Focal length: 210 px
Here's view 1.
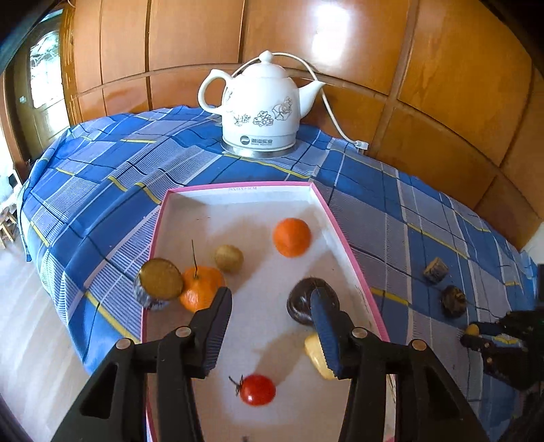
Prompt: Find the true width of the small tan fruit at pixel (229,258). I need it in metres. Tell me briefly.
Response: I'd say 0.029 m.

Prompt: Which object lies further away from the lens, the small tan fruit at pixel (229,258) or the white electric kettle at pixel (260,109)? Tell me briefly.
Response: The white electric kettle is deeper.

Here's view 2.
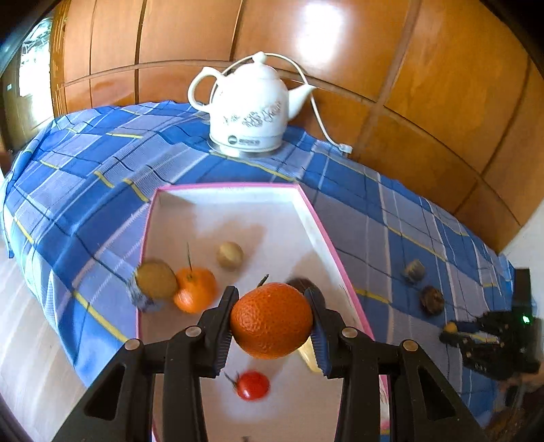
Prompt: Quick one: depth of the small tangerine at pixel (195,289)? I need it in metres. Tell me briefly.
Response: It's 0.151 m away.

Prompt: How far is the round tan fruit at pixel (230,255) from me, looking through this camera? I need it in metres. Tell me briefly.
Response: Depth: 0.193 m.

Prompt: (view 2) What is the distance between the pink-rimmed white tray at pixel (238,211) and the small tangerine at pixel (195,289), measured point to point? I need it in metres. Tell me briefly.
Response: It's about 0.133 m.

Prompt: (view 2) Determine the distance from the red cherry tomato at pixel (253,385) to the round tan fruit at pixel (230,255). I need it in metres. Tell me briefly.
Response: ~0.116 m

